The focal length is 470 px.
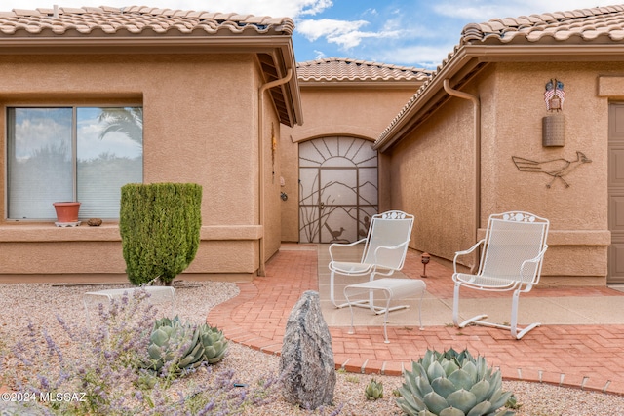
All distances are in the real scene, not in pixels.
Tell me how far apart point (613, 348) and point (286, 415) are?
8.41 ft

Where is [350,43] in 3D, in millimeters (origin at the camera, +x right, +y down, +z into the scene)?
(3587, -15346, 43500)

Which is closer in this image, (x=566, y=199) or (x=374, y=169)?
(x=566, y=199)

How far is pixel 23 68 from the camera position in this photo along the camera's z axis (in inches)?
251

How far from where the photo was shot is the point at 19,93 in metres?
6.41

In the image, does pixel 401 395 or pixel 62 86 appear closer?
pixel 401 395

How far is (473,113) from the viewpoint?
21.8 feet

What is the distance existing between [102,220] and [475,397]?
5.90 m

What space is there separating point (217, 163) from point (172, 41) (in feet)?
5.41

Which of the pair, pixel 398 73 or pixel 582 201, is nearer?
pixel 582 201

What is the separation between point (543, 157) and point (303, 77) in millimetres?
8566

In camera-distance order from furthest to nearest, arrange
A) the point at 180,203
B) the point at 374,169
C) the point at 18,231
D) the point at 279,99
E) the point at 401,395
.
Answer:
the point at 374,169 > the point at 279,99 > the point at 18,231 > the point at 180,203 > the point at 401,395

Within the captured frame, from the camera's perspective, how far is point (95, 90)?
20.9ft

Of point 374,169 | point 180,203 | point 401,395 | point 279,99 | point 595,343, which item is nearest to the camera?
point 401,395

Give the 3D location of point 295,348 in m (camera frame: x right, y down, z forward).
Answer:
(-0.09, 0.76, 2.52)

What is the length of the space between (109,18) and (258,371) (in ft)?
21.6

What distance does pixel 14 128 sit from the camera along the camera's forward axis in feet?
22.1

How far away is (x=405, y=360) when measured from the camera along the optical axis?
10.4ft

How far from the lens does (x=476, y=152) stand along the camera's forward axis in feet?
21.3

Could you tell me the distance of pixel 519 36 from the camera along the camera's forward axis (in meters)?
5.53

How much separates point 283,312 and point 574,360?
8.14ft

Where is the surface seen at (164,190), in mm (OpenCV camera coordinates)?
(-1629, -194, 5152)

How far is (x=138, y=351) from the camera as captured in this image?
2.21 metres
